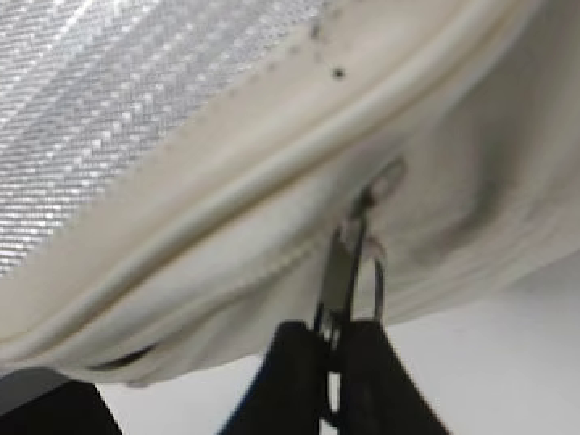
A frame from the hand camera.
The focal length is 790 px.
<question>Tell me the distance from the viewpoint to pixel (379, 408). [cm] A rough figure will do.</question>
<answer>about 9 cm</answer>
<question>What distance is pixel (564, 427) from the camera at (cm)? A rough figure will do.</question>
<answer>about 23 cm</answer>
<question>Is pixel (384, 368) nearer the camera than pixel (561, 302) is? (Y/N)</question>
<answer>Y</answer>
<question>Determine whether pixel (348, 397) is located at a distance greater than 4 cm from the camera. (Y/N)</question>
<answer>Y</answer>
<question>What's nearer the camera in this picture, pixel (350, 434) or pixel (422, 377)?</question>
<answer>pixel (350, 434)</answer>
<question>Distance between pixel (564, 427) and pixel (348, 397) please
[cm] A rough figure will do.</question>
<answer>about 16 cm</answer>
